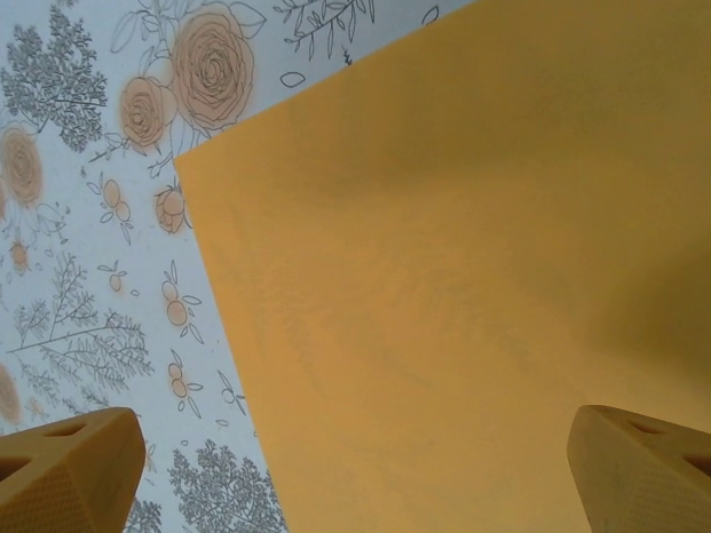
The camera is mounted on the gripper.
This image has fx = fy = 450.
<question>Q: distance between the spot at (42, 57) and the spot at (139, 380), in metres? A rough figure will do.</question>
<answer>0.16 m</answer>
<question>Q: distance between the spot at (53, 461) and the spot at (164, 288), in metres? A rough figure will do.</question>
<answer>0.13 m</answer>
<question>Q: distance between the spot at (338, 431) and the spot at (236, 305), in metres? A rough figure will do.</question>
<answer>0.06 m</answer>
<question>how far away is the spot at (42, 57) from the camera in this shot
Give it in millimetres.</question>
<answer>202 mm</answer>
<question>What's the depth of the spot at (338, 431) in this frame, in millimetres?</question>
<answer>161 mm</answer>
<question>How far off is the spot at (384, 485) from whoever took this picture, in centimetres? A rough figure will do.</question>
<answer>16 cm</answer>
